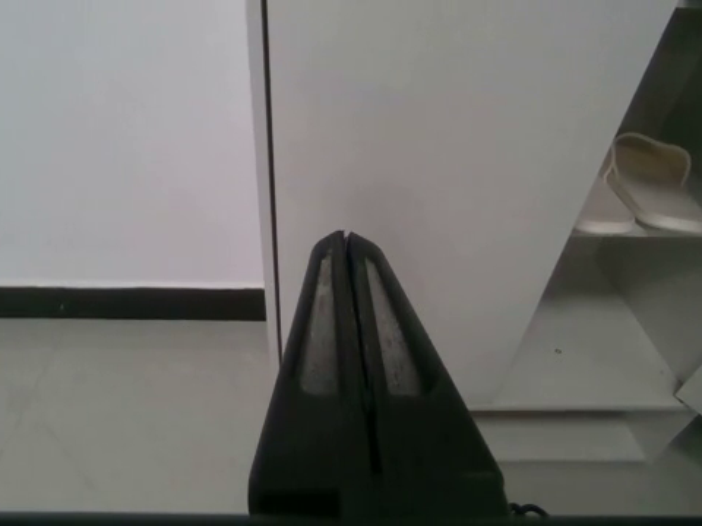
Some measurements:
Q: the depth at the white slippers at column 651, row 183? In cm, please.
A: 48.1 centimetres
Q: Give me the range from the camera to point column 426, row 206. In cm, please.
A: 33.5 centimetres
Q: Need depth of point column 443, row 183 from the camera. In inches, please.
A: 12.8 inches
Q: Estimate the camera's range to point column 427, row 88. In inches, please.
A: 11.1 inches
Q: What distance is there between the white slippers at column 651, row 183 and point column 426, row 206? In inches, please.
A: 11.0 inches
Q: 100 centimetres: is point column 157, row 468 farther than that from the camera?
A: No
